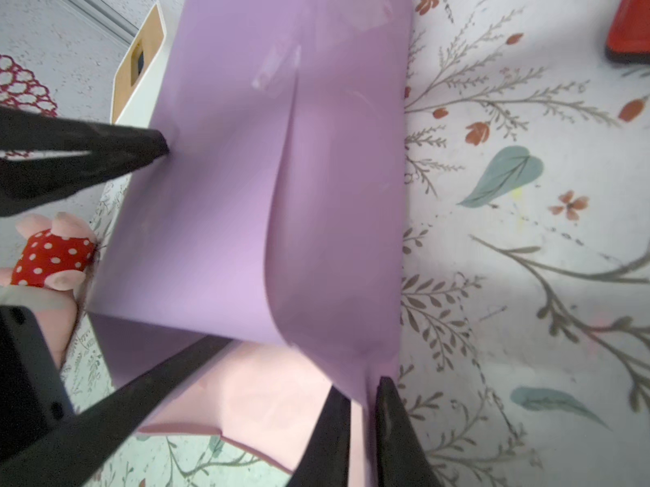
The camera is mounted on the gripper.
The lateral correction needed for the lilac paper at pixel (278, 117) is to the left.
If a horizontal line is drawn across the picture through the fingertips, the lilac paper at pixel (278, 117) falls above it.
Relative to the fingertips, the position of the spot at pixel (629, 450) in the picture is lower.
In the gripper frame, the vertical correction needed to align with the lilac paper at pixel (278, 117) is 0.08 meters up.
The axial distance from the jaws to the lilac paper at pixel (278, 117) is 0.02 meters.
